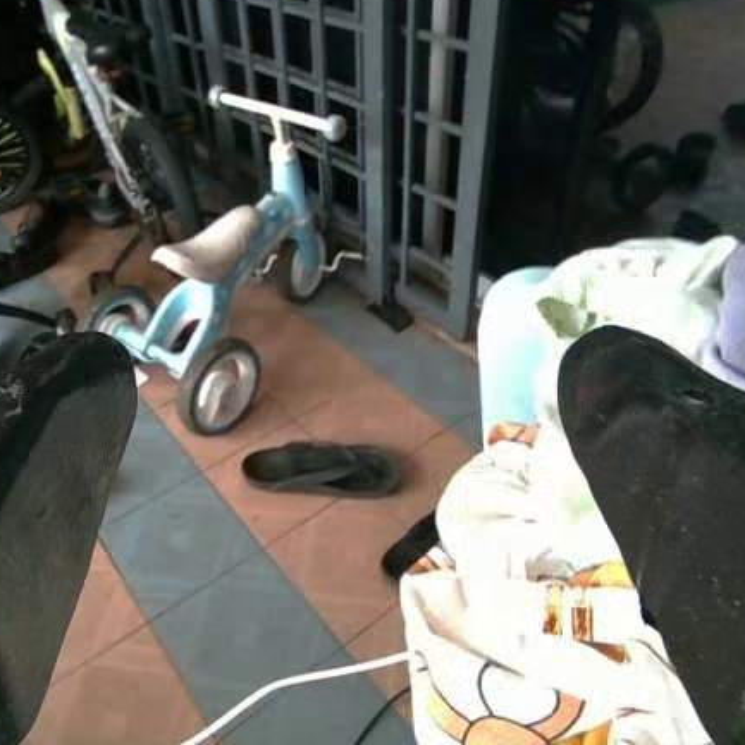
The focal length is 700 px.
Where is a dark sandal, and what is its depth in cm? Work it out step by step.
Pixel: (322, 465)
Endpoints: (243, 463), (401, 472)
Size in the image = √((401 - 243)² + (472 - 463)²) = 158 px
True size ≈ 25.4 cm
Depth = focal length × true size / size in the image = 700 × 25.4 / 158 = 112.5 cm
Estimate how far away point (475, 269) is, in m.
1.226
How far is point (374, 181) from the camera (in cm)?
128.9
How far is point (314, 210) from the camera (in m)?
1.355
